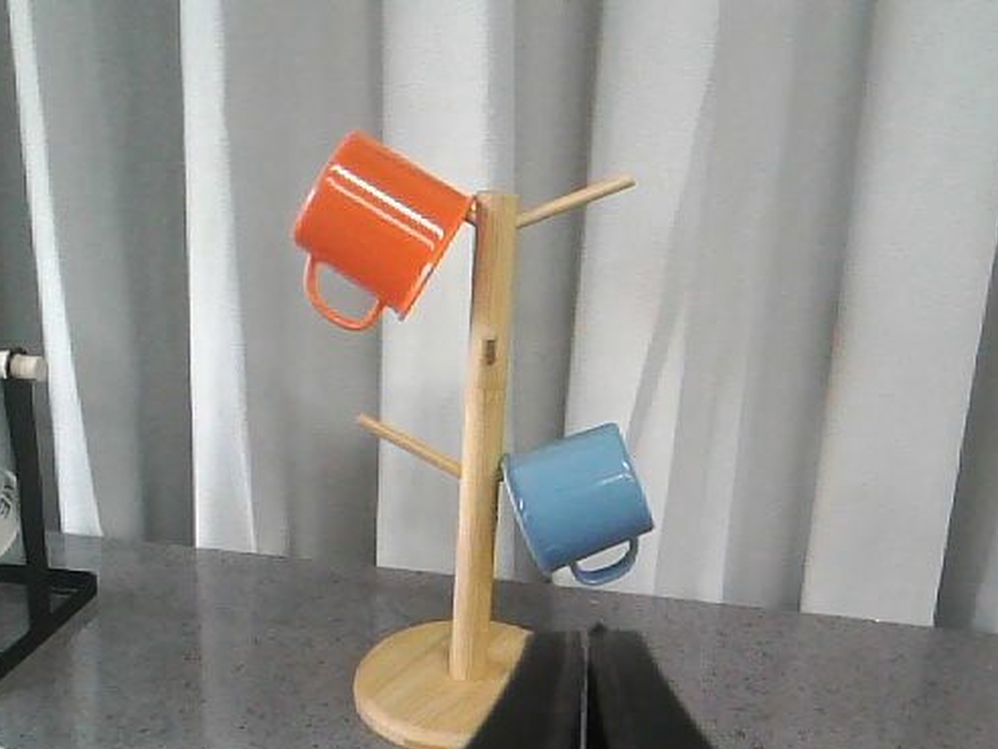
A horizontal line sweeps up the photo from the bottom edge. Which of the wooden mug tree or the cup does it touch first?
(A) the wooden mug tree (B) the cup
A
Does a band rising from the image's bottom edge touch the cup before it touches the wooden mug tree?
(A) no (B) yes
A
